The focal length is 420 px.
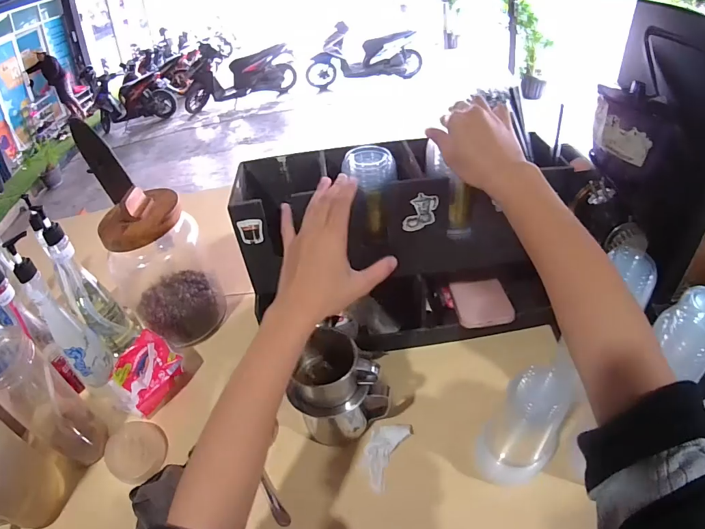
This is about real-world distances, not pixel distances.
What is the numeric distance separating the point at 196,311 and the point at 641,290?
57.5cm

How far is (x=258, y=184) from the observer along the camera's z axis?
527mm

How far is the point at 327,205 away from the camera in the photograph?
0.410m

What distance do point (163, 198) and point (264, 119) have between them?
4806 millimetres

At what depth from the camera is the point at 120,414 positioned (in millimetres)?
516

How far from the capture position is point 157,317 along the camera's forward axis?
56.5 cm

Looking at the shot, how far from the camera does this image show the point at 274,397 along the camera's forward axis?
323 mm

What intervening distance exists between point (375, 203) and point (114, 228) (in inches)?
13.11

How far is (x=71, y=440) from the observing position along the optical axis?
1.486 feet

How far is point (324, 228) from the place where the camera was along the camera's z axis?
394 mm

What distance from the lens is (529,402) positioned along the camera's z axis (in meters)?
0.344

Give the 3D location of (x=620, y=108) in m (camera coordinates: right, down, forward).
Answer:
(0.286, -0.168, 0.359)

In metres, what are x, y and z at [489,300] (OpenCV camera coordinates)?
(0.190, 0.049, 0.560)

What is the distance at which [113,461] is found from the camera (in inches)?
17.79

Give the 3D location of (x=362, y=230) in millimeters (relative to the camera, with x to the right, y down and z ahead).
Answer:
(12, -40, 495)

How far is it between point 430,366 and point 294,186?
29.8 centimetres
